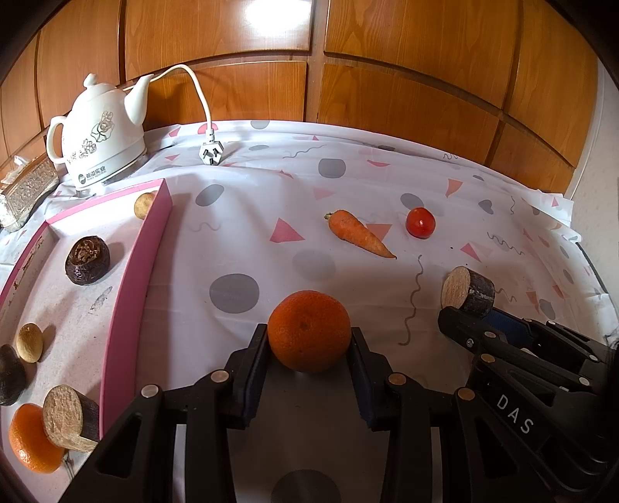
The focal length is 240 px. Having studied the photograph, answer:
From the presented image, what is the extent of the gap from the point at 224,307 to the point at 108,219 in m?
0.18

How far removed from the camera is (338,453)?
0.08 metres

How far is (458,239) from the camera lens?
0.21 meters

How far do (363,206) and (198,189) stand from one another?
0.17 metres

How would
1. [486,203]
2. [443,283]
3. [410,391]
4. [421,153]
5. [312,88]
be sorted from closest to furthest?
[410,391]
[443,283]
[486,203]
[312,88]
[421,153]

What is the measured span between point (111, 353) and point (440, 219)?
0.30 metres

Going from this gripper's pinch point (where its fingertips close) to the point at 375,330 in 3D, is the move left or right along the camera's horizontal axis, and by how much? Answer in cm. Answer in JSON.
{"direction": "right", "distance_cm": 4.0}

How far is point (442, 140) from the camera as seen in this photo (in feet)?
1.14

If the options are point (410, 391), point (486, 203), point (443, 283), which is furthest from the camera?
point (486, 203)

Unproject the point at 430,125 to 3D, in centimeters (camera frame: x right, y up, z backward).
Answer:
(22.5, 26.2, -33.2)

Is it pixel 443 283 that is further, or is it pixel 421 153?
pixel 421 153

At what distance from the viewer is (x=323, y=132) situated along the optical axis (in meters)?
0.34

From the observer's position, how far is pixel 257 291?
0.457 feet

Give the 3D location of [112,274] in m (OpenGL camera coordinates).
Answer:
(-0.146, -0.004, -0.134)

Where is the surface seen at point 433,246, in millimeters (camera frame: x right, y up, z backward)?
(115, 22, -196)

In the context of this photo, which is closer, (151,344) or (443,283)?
(151,344)

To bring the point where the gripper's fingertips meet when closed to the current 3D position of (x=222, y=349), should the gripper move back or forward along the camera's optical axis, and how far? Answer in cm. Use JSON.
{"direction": "back", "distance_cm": 1.9}

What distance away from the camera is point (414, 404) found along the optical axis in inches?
2.40

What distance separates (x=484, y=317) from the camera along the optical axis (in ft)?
0.41

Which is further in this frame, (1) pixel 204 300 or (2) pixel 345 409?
(1) pixel 204 300

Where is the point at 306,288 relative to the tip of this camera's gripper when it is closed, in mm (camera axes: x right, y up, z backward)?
(0, 23, -16)

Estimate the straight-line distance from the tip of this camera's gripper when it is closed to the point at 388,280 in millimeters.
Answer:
71

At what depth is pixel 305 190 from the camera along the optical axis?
0.23 meters

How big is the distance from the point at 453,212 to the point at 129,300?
0.32 metres

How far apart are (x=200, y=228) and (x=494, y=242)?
31.2 centimetres

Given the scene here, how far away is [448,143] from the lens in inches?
13.77

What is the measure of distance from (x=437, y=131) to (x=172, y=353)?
492 millimetres
